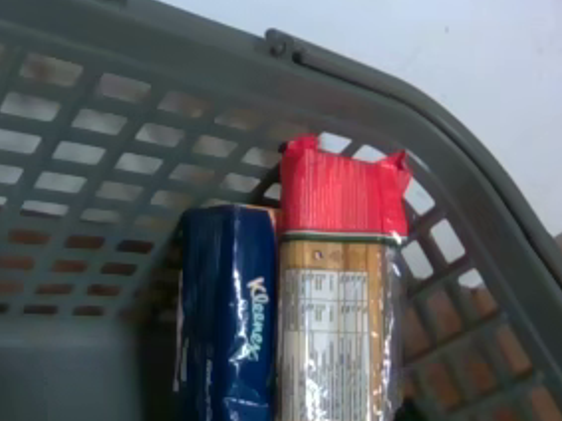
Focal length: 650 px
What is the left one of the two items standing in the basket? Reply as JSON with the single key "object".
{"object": "Kleenex tissue pack"}
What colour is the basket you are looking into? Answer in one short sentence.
The basket is grey.
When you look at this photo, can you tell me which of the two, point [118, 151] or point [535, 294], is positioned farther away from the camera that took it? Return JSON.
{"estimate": "point [535, 294]"}
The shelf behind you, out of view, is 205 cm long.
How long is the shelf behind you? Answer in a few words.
205 cm long
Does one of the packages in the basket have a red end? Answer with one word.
Yes
